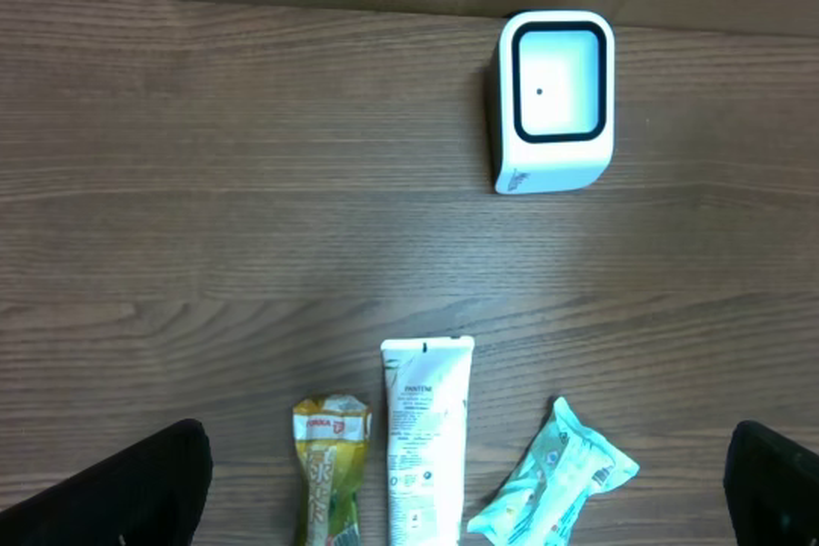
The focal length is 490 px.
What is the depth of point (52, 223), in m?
0.380
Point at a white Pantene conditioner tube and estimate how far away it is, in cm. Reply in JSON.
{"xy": [425, 363], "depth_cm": 37.8}
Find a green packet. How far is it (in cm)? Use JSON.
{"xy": [574, 467], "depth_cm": 37.6}
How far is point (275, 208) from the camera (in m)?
0.404
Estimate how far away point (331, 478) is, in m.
0.331
